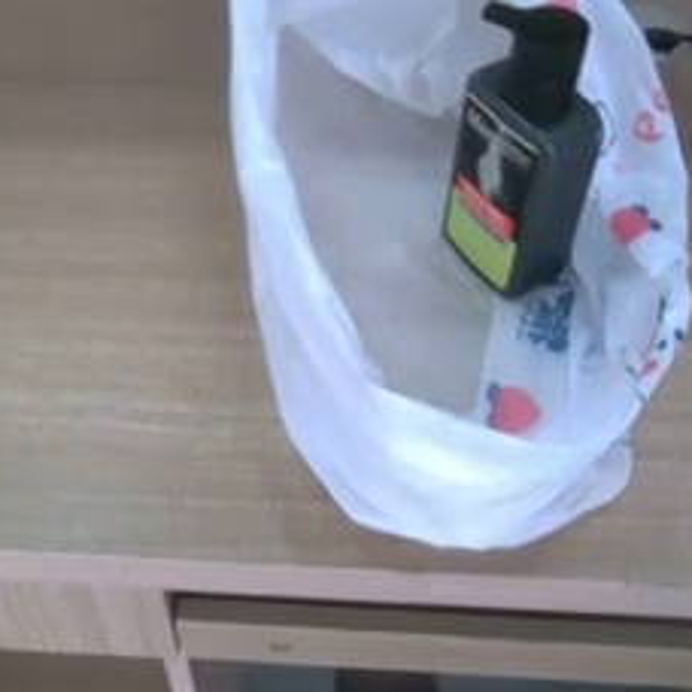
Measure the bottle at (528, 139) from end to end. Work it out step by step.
True size ~ 12.8 cm
Endpoints: (503, 292), (551, 8)
Size in pixels = sqrt((551 - 503)**2 + (292 - 8)**2) = 288 px
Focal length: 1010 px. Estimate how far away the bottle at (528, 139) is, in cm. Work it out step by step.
Depth = focal length * true size / size in pixels = 1010 * 12.8 / 288 = 44.9 cm
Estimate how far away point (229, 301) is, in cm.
49.2
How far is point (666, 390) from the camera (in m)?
0.465
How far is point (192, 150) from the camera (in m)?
0.554
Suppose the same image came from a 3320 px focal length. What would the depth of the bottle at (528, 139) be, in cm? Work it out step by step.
Depth = focal length * true size / size in pixels = 3320 * 12.8 / 288 = 147.6 cm
